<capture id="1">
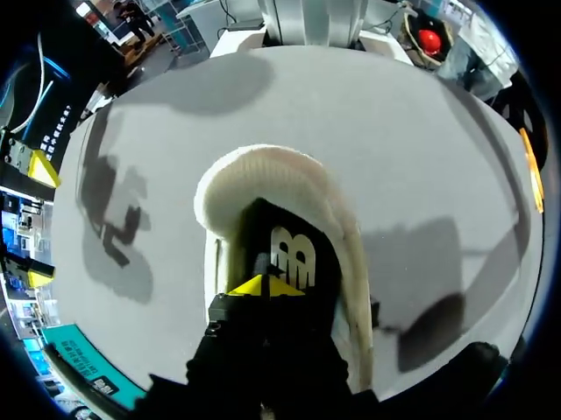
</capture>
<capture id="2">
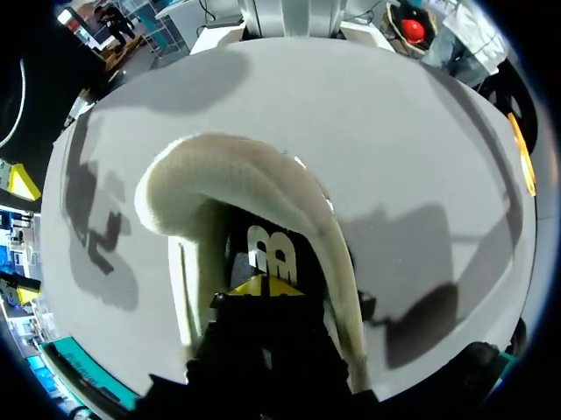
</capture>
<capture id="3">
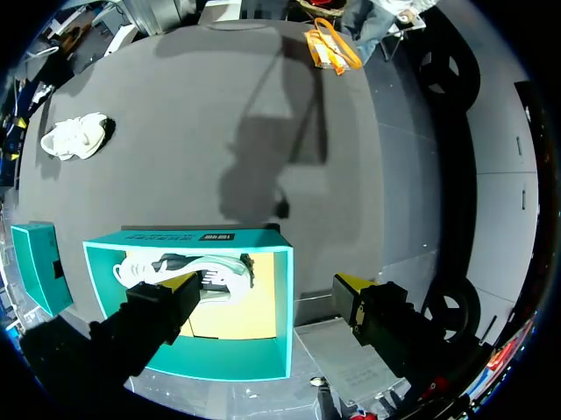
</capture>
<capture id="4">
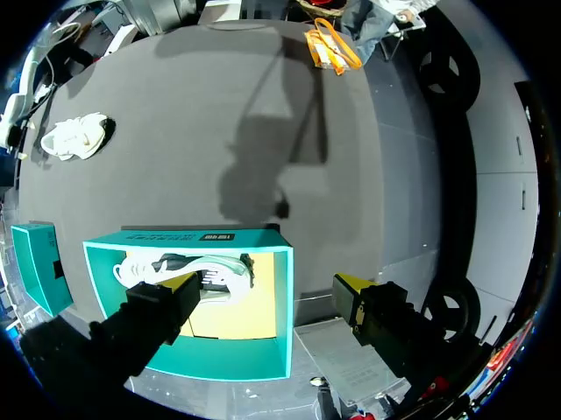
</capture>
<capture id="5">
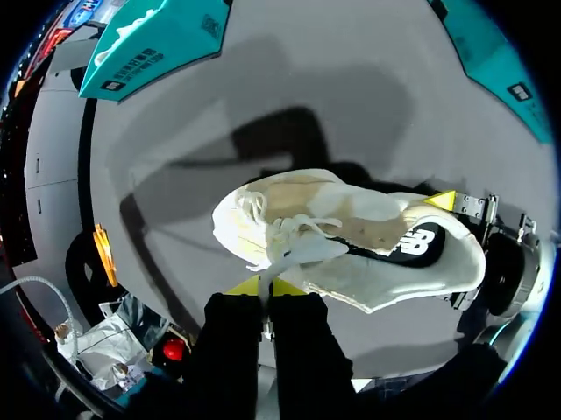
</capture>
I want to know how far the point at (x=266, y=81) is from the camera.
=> roughly 8.0 in
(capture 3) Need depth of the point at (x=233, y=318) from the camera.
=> roughly 14.6 in
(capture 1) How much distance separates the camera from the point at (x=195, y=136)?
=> roughly 7.7 in
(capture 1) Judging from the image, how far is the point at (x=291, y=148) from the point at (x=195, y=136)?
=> roughly 4.5 in
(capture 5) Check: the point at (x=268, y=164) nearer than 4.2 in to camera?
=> no
